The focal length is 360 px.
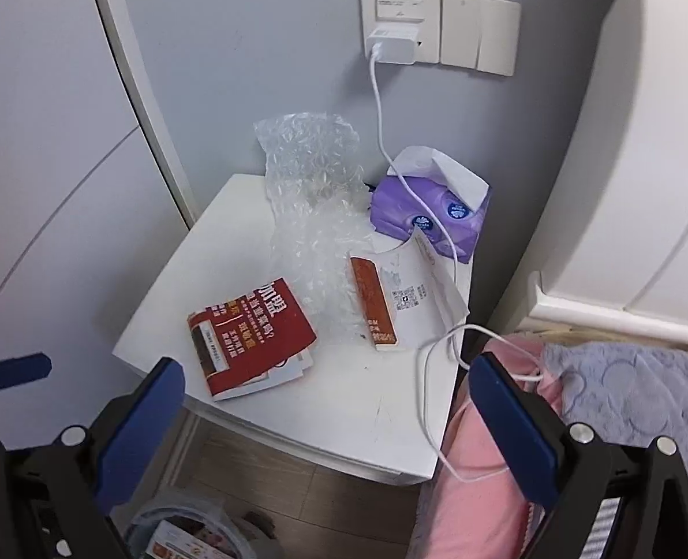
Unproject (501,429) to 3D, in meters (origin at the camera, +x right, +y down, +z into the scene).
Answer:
(0.043, 0.041, 0.084)

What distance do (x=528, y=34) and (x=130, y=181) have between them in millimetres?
534

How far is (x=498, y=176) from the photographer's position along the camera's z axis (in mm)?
367

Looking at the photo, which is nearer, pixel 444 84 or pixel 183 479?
pixel 444 84

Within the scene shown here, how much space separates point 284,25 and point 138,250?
0.407 metres

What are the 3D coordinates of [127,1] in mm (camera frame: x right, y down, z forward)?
(-250, -325, 262)

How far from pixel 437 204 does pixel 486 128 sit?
109 mm

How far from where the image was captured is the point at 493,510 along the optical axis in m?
0.259

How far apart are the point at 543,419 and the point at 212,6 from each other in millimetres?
418

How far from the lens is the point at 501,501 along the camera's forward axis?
10.28 inches

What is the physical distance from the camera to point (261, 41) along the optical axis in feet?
0.991

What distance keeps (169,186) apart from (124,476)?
21.46 inches

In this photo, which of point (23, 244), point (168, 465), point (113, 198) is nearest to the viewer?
point (23, 244)

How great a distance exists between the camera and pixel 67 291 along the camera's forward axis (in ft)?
1.235

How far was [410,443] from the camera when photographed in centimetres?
25.6

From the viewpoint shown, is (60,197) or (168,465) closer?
(60,197)

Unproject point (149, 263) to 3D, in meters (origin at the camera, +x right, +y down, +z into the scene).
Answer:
(-0.328, -0.024, 0.537)

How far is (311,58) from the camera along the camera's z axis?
1.018 ft

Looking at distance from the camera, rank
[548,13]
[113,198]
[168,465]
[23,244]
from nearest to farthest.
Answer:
1. [548,13]
2. [23,244]
3. [113,198]
4. [168,465]

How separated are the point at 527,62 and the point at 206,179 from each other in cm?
44.9

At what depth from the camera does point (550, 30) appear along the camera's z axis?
0.219 meters

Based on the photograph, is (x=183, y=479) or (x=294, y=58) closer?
(x=294, y=58)

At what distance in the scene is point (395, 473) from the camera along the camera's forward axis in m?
0.249
